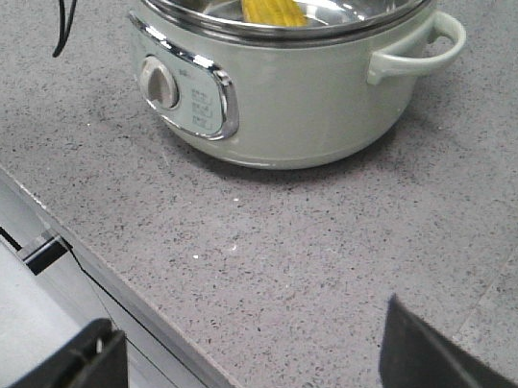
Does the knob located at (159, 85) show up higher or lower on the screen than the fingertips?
Higher.
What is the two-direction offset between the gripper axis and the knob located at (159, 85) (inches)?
Left 2.6 in, up 1.6 in.
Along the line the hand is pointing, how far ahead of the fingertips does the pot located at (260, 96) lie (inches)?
9.1 in.
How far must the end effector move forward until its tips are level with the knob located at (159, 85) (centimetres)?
25.9 cm.
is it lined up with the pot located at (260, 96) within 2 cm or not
No.
